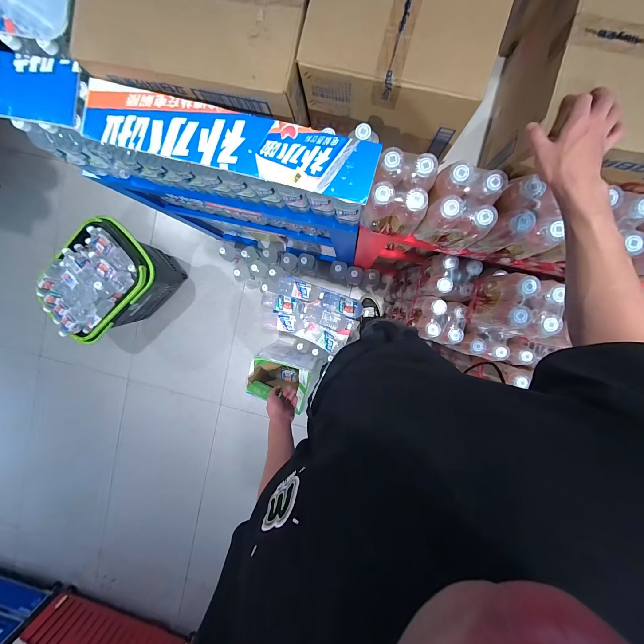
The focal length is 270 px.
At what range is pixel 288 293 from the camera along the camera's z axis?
1237 millimetres

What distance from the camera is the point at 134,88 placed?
1.735 feet

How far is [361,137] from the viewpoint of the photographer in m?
0.507

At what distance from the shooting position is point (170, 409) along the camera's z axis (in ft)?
5.572

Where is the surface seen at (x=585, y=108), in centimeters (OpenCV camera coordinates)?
(36.5, -29.5, 37.6)

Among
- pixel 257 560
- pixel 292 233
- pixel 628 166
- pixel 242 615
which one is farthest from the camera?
pixel 292 233

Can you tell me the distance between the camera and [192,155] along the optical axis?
531mm

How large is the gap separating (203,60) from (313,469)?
67.7 cm

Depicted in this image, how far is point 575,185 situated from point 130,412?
213.8cm

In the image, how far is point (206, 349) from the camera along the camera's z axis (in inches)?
63.60

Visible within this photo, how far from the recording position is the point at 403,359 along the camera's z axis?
1.358ft

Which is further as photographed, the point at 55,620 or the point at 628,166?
the point at 55,620

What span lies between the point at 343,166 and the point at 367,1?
24.5 cm

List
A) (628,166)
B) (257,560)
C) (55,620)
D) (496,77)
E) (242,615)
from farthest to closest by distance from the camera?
(55,620) > (496,77) > (628,166) > (257,560) > (242,615)

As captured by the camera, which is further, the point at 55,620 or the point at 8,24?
the point at 55,620

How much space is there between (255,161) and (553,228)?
56.7cm

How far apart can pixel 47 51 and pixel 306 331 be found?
1.038 metres

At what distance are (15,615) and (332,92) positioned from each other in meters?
2.975

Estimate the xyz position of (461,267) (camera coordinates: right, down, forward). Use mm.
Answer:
(386, -150, 750)

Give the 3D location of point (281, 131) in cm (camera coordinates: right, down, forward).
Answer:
(-7.7, -36.0, 51.2)

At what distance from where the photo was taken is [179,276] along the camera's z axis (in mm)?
1435

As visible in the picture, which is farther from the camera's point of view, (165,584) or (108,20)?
(165,584)

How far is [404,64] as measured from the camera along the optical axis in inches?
17.51
